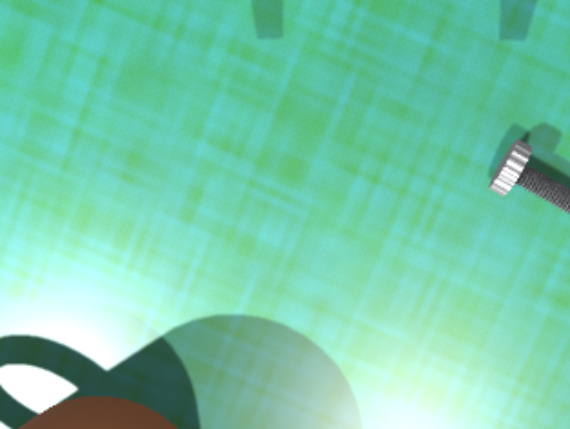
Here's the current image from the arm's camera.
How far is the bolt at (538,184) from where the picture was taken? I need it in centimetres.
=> 28 centimeters.
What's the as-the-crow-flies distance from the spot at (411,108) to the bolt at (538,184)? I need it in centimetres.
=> 5 centimeters.
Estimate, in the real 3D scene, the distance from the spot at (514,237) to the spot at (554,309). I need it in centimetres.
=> 3 centimeters.
